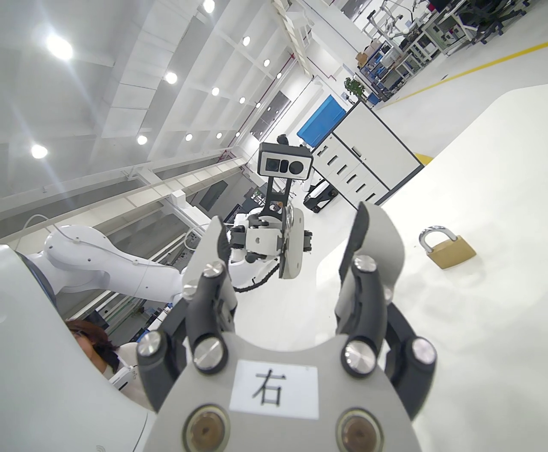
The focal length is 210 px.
How far is the brass padlock seen at (449, 249) from where the picture was taken? Round it.
Answer: 0.26m.
Estimate the distance from the camera to the point at (79, 282). Round it.
Answer: 0.45m.
I'd like the distance from the camera to the point at (357, 376). Round it.
Answer: 0.06m.
depth of the point at (237, 275)
Round it.
Answer: 0.50m.
Looking at this photo, what's the depth of the point at (59, 237)? Round it.
Answer: 0.42m.
The point at (120, 426) or the point at (241, 188), farther from camera?
Answer: The point at (241, 188).
what is distance of the point at (486, 322) to the camera
Round it.
Answer: 0.19m.
